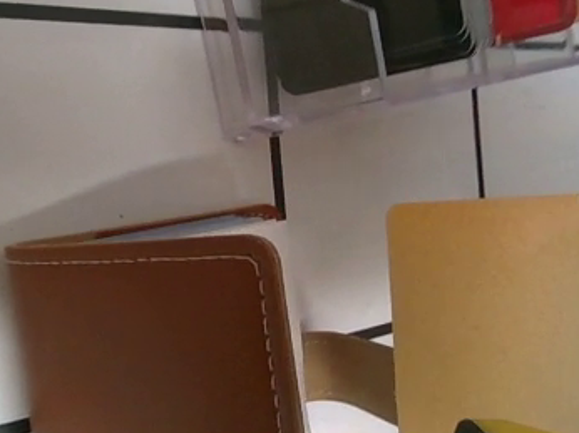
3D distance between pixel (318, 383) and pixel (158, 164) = 3 in
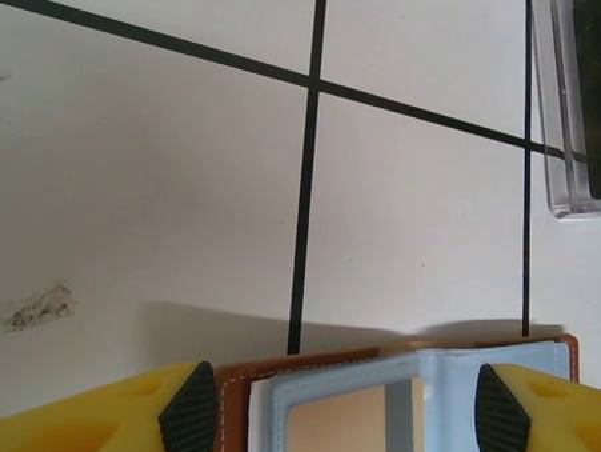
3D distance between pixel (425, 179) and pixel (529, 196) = 2 in
